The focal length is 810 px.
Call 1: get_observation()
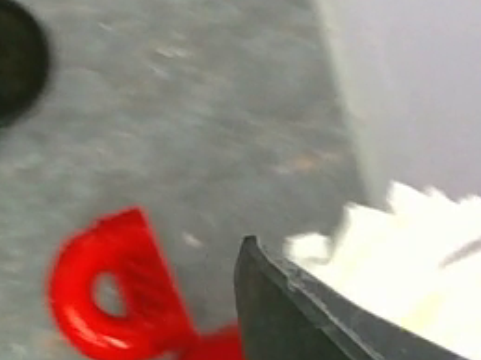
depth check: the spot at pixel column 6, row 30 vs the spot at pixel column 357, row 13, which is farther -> the spot at pixel column 357, row 13
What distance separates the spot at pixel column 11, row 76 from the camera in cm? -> 46.2 cm
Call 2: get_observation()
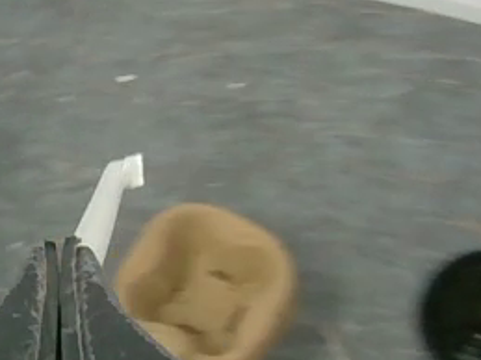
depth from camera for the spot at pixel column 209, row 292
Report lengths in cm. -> 56.3 cm
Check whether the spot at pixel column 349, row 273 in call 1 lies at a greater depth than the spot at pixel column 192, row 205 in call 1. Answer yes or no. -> no
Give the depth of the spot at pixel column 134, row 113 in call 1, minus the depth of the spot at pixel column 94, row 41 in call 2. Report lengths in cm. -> -14.8 cm
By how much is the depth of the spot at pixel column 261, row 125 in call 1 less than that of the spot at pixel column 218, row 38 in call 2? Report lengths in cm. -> 9.5 cm
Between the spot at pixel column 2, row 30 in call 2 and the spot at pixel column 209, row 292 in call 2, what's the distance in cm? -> 36.1 cm
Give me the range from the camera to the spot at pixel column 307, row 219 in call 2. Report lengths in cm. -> 63.3 cm
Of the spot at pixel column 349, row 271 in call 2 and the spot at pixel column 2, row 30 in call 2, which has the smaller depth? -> the spot at pixel column 349, row 271 in call 2
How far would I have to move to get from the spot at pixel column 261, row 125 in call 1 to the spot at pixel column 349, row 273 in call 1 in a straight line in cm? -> 28.0 cm
